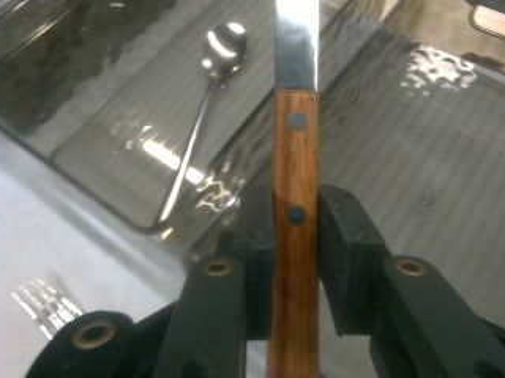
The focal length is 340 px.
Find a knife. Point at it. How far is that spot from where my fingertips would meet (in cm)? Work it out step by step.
Where the fingertips would meet: pixel (291, 209), depth: about 11.2 cm
Knife: pixel (294, 339), depth: about 8.6 cm
Ahead = object depth - fingertip depth = 8.6 - 11.2 = -2.6 cm
Right of the fingertips: about -0.1 cm
Down from the fingertips: about 3.1 cm
Total distance = sqrt(ahead^2 + right^2 + down^2) = sqrt((-2.6)^2 + (-0.1)^2 + 3.1^2) = 4.0 cm
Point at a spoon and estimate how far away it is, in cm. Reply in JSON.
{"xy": [226, 37], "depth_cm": 27.0}
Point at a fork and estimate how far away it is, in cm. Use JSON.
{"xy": [48, 306], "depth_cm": 21.5}
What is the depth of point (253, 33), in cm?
30.2
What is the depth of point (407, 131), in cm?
25.2
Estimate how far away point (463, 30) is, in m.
0.262
